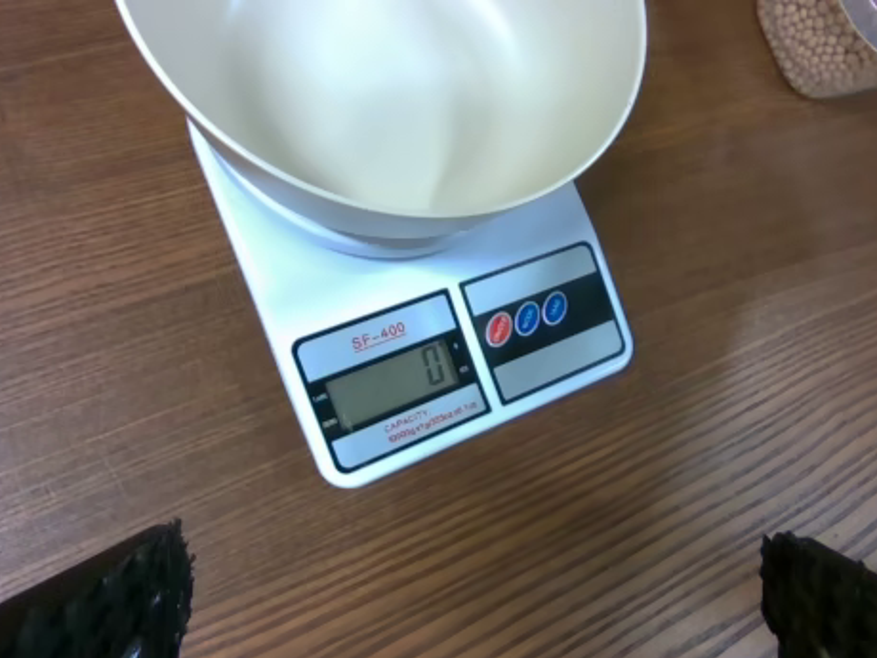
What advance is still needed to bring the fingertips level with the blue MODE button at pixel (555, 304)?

Around 186 millimeters forward.

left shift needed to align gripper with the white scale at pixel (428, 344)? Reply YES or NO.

YES

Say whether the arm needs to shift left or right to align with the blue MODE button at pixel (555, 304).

The blue MODE button at pixel (555, 304)? right.

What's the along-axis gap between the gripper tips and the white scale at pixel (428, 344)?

159 millimeters from the fingertips.

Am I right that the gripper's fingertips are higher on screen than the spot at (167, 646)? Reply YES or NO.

YES.

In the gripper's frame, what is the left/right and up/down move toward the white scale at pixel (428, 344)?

The sideways and vertical offset from the gripper's axis to the white scale at pixel (428, 344) is 26 millimeters left and 40 millimeters down.

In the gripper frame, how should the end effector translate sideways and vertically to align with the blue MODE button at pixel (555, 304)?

The gripper should go 29 millimeters right and 34 millimeters down.

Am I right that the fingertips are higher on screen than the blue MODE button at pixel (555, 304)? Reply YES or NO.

NO.

